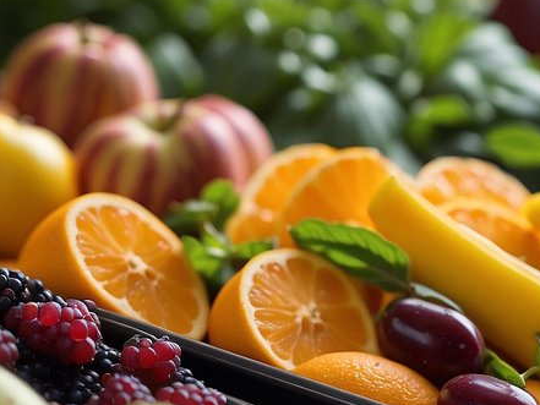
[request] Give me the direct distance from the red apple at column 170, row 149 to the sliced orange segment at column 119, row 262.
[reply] 138 millimeters.
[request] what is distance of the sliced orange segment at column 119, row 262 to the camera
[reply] 989 millimeters.
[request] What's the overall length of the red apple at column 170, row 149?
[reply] 95 millimeters.
